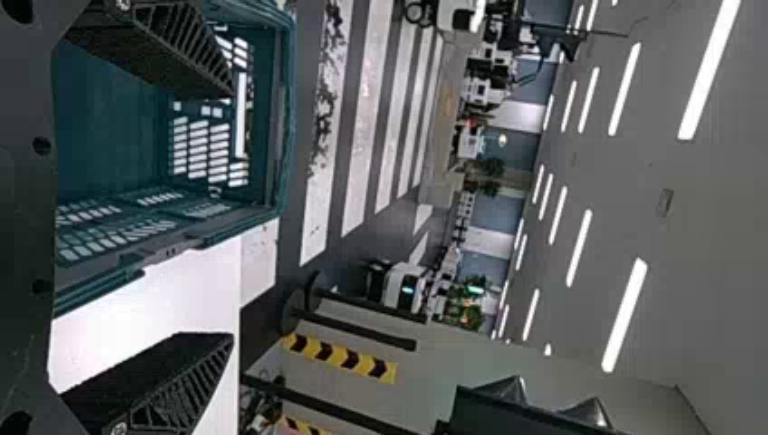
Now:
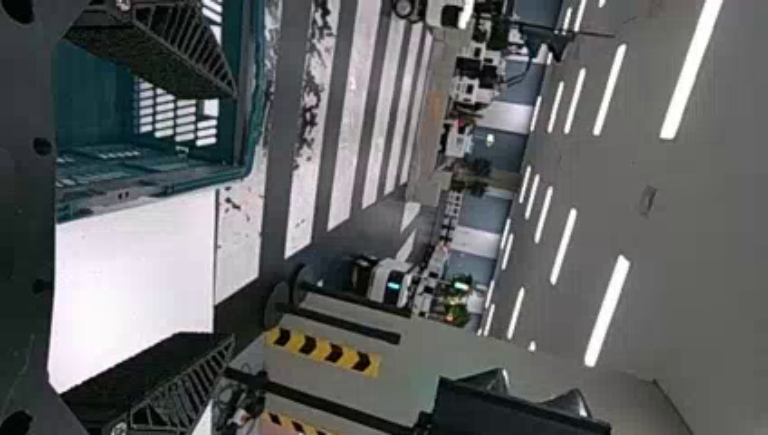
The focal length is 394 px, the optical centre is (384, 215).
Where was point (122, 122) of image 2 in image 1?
[158, 162]
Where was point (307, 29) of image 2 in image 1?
[320, 39]
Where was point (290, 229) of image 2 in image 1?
[305, 236]
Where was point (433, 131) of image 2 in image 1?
[445, 133]
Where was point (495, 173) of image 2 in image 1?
[508, 172]
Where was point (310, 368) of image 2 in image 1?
[327, 375]
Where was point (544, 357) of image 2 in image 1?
[560, 362]
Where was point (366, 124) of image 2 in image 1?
[379, 128]
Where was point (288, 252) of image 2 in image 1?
[304, 260]
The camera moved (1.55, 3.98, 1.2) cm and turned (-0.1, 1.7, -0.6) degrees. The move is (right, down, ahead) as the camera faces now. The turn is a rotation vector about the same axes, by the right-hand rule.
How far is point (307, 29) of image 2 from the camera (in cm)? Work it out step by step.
Same point in image 1: (320, 39)
Lens distortion: small
With the camera's turn undone = (320, 39) rotated by (0.1, -1.7, 0.6) degrees = (310, 37)
Shift in y = 37 - 29 = 8 px, too small to triangulate
Depth by eye ≈ 227.4 cm
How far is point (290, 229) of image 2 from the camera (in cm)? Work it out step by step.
Same point in image 1: (305, 236)
Lens distortion: small
With the camera's turn undone = (305, 236) rotated by (0.1, -1.7, 0.6) degrees = (293, 235)
Shift in y = 235 - 229 = 6 px, too small to triangulate
Depth by eye ≈ 267.4 cm
